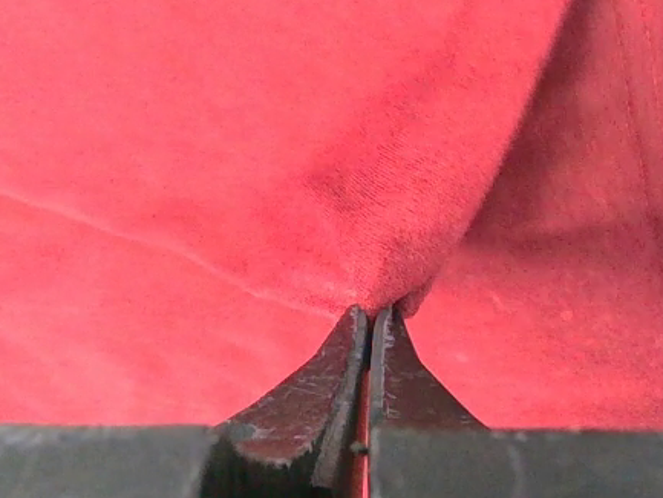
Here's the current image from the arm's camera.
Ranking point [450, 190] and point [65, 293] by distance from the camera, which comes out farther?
point [65, 293]
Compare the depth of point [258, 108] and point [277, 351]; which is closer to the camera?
point [258, 108]
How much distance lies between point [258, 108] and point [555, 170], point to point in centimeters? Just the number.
8.7
